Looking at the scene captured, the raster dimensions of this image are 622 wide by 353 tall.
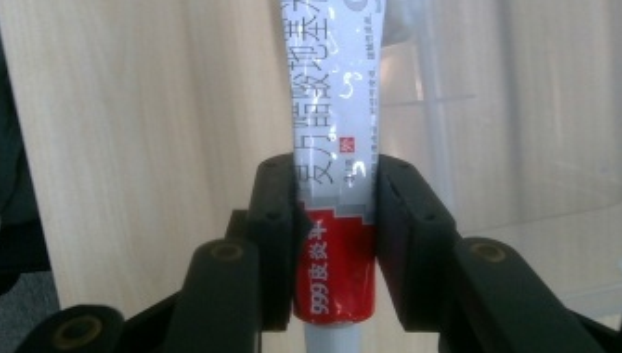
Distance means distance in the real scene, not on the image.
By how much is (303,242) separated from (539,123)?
0.243 meters

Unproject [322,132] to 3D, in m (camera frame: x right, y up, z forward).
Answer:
(0.002, 0.009, 0.084)

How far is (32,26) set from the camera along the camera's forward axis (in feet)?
0.736

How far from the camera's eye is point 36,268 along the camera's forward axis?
412 mm

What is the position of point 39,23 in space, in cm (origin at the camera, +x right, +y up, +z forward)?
(-15.9, 9.0, 22.4)

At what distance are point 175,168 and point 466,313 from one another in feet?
0.706

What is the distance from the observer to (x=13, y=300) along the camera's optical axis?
0.875 meters

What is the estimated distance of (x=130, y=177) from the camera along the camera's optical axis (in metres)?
0.246

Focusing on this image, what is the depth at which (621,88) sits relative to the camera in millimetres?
273

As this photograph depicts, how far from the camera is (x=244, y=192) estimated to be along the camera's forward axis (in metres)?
0.256

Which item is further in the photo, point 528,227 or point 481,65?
point 528,227

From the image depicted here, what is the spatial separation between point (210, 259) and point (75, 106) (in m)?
0.216

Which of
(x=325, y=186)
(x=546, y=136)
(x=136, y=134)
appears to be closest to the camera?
(x=325, y=186)

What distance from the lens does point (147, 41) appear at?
234 mm

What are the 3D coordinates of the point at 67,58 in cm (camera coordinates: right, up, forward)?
(-14.4, 7.0, 23.0)

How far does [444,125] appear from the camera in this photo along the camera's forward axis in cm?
26.4

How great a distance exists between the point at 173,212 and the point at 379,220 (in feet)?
0.633

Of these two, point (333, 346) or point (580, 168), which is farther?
point (580, 168)

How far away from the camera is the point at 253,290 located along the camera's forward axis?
61 millimetres

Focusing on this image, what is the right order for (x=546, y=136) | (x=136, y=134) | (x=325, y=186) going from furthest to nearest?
(x=546, y=136), (x=136, y=134), (x=325, y=186)

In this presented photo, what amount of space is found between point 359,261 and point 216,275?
0.037 m

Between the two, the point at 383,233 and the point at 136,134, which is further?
the point at 136,134

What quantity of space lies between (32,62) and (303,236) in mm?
229
